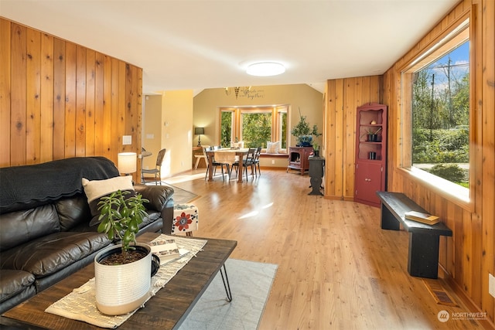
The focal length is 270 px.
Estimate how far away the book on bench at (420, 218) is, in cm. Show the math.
Opposite edges: (404, 213), (439, 221)
True span ≈ 32.0 cm
Span in the image = sqrt((439 - 404)^2 + (221 - 213)^2) = 36 px
Depth = focal length * true span / span in the image = 270 * 32.0 / 36 = 240.0 cm
